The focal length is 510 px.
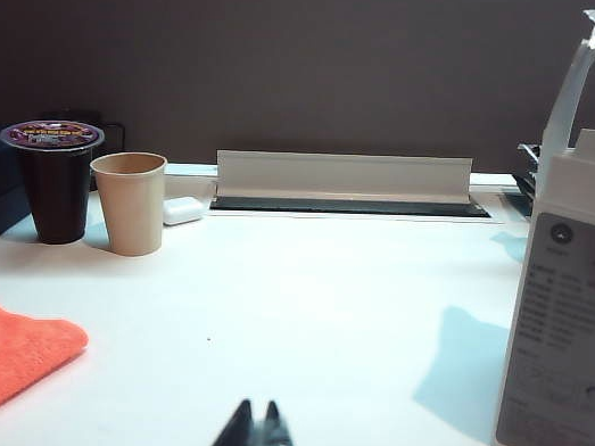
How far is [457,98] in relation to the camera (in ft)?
2.444

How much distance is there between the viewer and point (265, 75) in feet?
2.384

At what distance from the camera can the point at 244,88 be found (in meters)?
0.733

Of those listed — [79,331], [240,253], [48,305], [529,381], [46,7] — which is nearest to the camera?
[529,381]

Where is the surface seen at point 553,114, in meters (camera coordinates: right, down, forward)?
(0.127, -0.054, 0.254)

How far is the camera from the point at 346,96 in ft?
2.429

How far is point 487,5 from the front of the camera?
69.3cm

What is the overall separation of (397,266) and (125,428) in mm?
313

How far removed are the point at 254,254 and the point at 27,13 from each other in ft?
1.502

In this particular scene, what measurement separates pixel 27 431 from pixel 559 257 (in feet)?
1.069

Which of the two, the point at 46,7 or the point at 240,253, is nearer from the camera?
the point at 240,253

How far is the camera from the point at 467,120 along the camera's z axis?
0.759 metres

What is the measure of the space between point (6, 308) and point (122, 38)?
41.2cm

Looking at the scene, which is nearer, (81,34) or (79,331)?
(79,331)

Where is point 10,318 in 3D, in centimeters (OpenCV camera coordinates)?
(-22.7, 7.5, 41.7)

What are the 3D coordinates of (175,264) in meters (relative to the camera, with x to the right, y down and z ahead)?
(-0.124, 0.042, 0.532)

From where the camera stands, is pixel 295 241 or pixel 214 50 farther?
pixel 214 50

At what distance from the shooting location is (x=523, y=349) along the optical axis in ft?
0.958

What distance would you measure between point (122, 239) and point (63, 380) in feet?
0.633

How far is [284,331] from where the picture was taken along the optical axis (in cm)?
43.0

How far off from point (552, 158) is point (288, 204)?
0.471m

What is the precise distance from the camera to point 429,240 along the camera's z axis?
24.00 inches

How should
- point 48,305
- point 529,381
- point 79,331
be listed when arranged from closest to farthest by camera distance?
point 529,381
point 79,331
point 48,305
